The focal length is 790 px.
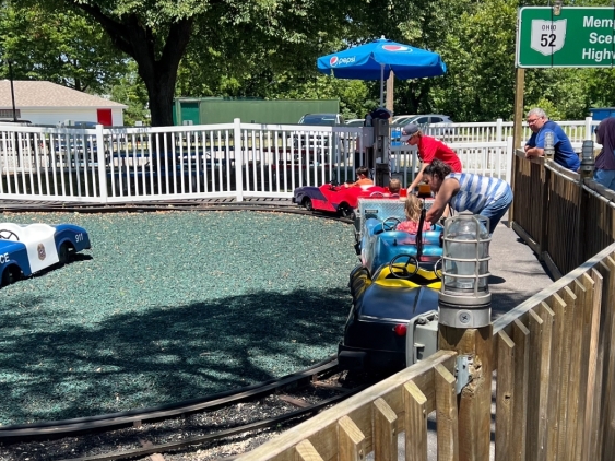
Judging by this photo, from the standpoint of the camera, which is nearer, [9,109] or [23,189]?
[23,189]

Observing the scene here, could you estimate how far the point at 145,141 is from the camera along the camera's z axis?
1616 cm

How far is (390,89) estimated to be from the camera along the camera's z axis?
1543cm

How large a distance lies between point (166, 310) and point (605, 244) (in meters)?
3.86

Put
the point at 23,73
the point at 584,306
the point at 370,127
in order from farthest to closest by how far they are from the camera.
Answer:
1. the point at 23,73
2. the point at 370,127
3. the point at 584,306

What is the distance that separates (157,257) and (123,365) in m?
4.46

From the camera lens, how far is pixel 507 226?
12.4 meters

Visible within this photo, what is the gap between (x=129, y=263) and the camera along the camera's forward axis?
31.6 ft

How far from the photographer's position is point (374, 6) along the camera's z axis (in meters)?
16.7

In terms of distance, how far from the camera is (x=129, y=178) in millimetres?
16214

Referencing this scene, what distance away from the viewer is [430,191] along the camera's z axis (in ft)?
25.9

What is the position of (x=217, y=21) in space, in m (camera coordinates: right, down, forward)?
(-1.96, -4.57, 17.46)

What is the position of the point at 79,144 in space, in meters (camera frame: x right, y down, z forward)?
(-4.64, -1.73, 16.16)

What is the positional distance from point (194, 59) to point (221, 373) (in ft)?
75.1

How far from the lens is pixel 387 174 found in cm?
1380

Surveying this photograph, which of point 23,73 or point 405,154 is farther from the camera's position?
point 23,73

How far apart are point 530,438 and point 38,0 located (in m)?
21.4

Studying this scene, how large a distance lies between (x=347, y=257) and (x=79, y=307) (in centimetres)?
364

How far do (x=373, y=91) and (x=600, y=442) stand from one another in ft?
161

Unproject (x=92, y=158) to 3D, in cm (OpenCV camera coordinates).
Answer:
(-437, -145, 1615)

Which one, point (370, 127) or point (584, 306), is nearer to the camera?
point (584, 306)

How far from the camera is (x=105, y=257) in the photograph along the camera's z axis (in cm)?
1012

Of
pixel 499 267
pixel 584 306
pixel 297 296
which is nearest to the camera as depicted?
pixel 584 306
